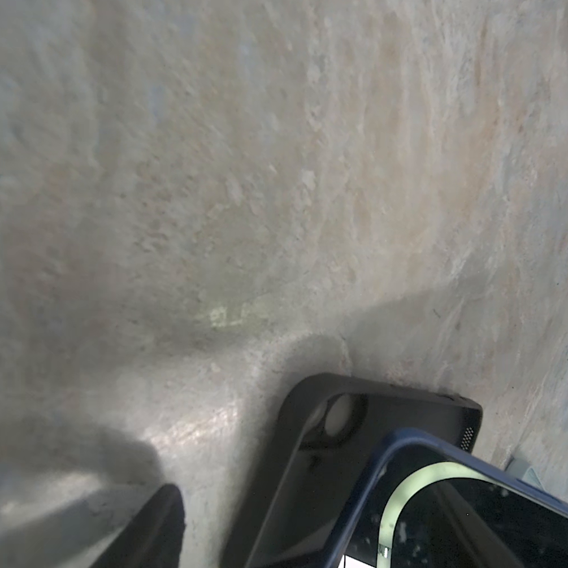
In this photo, the way the phone at (448, 540) must go, left or right, to reach the black case at (312, 464) is left.
Along the camera's depth axis, the phone at (448, 540) relative to the black case at (312, 464) is closer.
